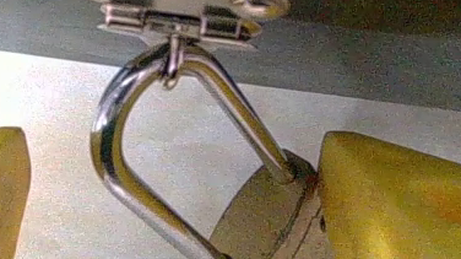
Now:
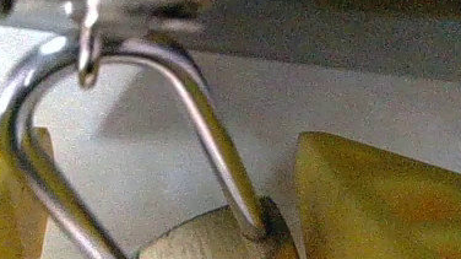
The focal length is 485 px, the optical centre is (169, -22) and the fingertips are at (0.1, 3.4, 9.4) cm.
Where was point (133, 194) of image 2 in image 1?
[192, 190]
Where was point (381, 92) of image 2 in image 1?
[399, 115]
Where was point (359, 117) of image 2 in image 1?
[380, 132]
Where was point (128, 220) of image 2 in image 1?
[195, 212]
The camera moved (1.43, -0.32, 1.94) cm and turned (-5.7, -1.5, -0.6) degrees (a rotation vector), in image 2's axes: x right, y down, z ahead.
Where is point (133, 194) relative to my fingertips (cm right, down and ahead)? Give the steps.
Same point in image 1: (192, 190)
Lens distortion: small
Corrected for the turn = (192, 190) rotated by (5.7, 1.5, 0.6) degrees = (202, 135)
Parallax in x = 202 - 133 = 69 px
Pixels from centre = 202 - 169 = 33 px
Depth = (focal length * move right - pixels from centre * move ahead) / parallax = (485 * 1.43 - 33 * 1.94) / 69 = (693.55 - 64.02) / 69 = 629.53 / 69 = 9.1 cm
Right of the camera = (x - centre x) * depth / focal length = (133 - 169) * 9.1 / 485 = -0.7 cm
Down from the camera = (y - centre y) * depth / focal length = (194 - (-22)) * 9.1 / 485 = 4.1 cm
From the fingertips = (right, down, depth) - fingertips = (-0.7, 4.1, 9.1) - (0.1, 3.4, 9.4) = (-0.8, 0.7, -0.3) cm
Between the fingers? yes
